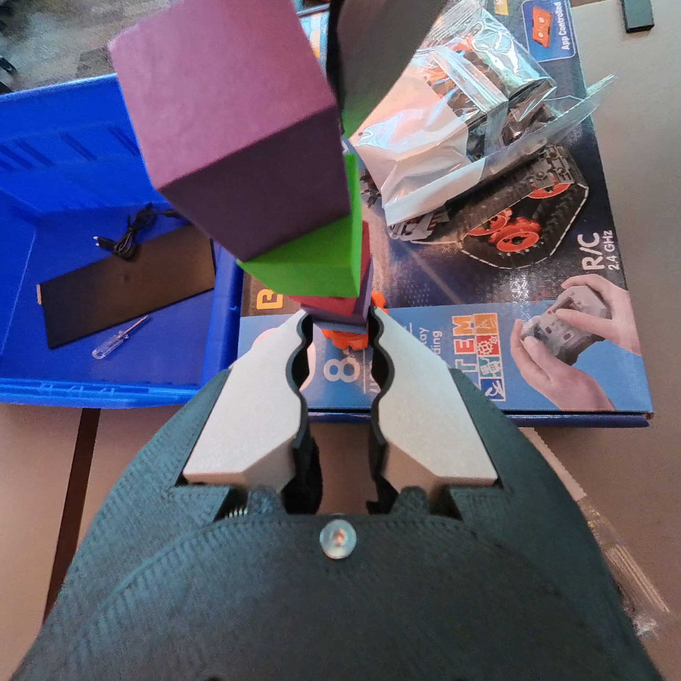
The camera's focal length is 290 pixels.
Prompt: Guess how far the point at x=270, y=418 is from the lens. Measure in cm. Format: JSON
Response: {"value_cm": 7.6}

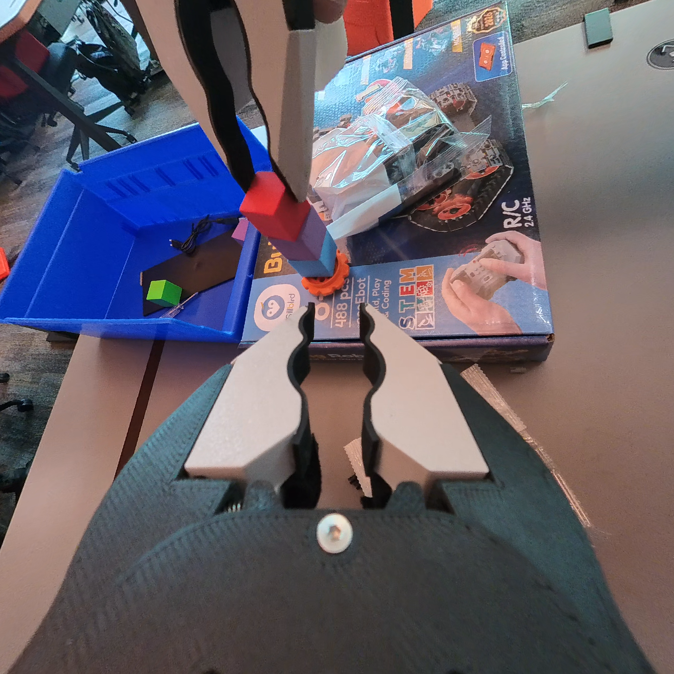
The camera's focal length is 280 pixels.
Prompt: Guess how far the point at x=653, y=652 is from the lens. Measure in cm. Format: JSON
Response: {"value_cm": 15.3}

